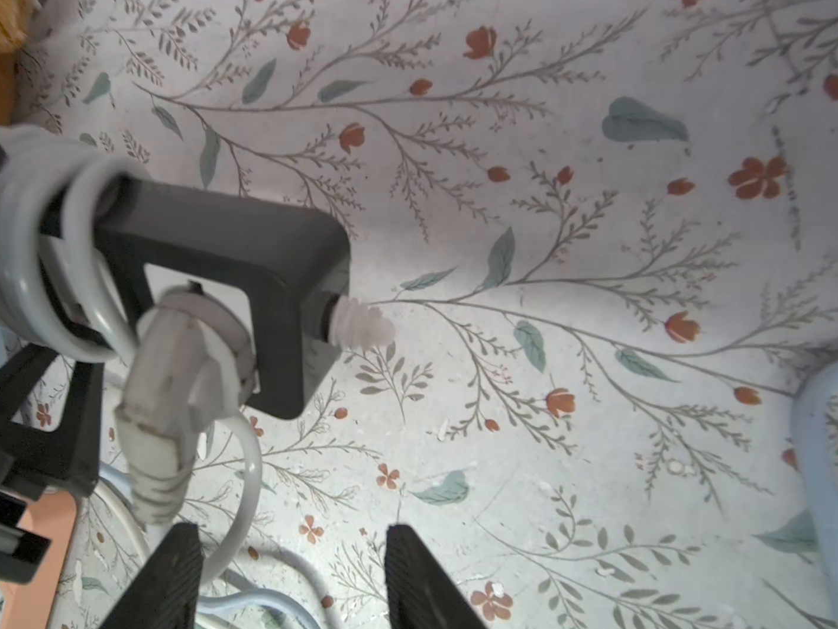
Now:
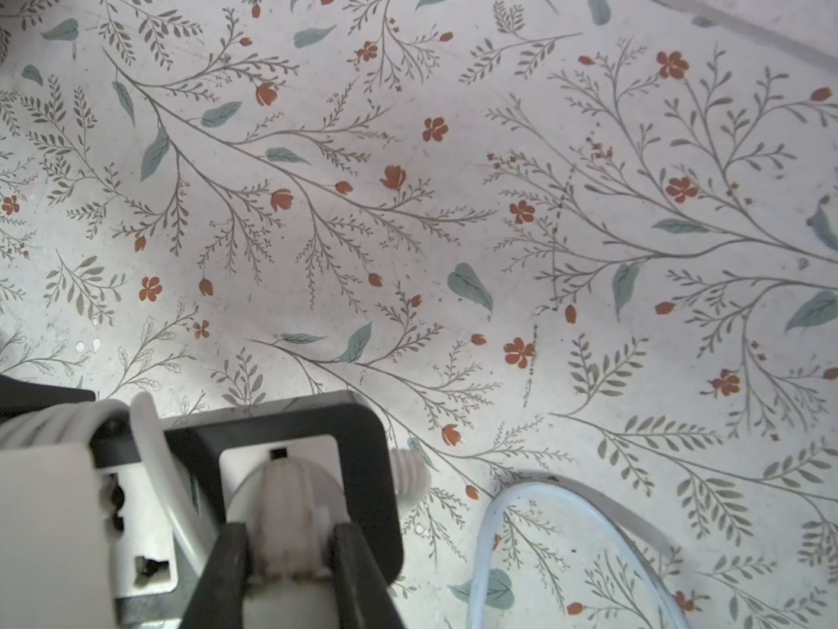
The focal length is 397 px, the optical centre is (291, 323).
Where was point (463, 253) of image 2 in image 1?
[614, 87]
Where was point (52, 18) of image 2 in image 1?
[85, 81]
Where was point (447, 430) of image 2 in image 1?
[674, 323]
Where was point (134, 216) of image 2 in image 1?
hidden
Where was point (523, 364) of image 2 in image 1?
[773, 191]
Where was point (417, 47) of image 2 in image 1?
out of view
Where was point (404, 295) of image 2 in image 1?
[545, 176]
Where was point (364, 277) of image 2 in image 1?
[482, 178]
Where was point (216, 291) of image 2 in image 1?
hidden
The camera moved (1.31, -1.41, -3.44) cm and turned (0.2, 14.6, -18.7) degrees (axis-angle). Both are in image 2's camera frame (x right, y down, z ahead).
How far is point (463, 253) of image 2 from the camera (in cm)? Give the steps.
In image 1: (614, 87)
Lens distortion: small, but non-square pixels can throw off triangulation
Depth ~ 24.9 cm
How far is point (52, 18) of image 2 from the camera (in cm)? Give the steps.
In image 1: (85, 81)
Lens distortion: small, but non-square pixels can throw off triangulation
Depth ~ 31.3 cm
